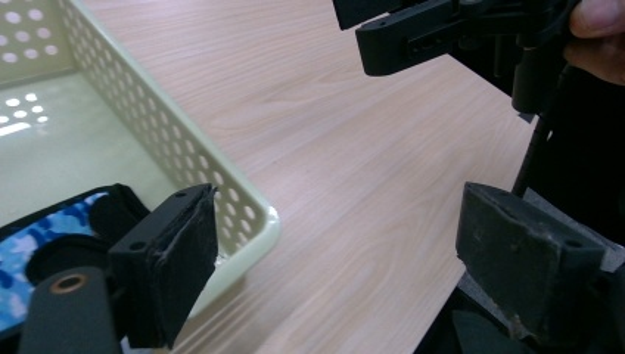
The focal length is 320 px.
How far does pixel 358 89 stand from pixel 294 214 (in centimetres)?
21.5

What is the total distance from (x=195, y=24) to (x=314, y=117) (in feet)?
0.670

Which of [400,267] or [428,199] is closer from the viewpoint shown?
[400,267]

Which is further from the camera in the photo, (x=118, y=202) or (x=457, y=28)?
(x=118, y=202)

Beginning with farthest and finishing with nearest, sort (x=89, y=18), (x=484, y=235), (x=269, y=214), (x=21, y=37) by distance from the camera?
(x=21, y=37), (x=89, y=18), (x=269, y=214), (x=484, y=235)

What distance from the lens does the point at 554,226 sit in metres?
0.066

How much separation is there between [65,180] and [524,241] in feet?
0.940

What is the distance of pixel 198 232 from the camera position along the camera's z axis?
0.081 m

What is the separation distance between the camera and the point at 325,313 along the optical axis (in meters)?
0.231

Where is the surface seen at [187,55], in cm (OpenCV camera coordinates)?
(-14.3, -13.9, 36.4)

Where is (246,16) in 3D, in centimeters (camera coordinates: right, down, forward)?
(-9.3, -22.6, 44.9)

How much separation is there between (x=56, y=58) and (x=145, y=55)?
79 millimetres

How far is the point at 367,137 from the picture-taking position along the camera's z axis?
14.16 inches

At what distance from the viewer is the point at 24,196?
0.732ft

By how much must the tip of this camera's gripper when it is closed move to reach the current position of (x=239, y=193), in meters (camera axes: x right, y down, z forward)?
(-0.051, 0.002, 0.070)

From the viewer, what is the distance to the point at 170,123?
0.210 meters

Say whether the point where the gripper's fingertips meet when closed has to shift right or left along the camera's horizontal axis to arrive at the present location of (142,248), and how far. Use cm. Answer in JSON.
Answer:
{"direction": "left", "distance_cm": 4.4}

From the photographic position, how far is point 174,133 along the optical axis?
21.2 cm

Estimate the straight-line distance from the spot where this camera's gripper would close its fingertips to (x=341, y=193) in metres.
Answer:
0.188

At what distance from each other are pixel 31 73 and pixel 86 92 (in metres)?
0.046

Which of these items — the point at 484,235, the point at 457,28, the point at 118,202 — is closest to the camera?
the point at 484,235

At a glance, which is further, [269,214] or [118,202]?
[118,202]

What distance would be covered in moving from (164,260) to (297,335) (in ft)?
0.584

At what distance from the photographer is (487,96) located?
49.2cm

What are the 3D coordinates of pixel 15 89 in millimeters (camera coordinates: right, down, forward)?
(-256, -76, 274)

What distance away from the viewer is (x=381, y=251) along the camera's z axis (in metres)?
0.274

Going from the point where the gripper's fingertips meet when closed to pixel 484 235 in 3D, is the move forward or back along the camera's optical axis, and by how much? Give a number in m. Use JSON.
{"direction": "back", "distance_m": 0.033}
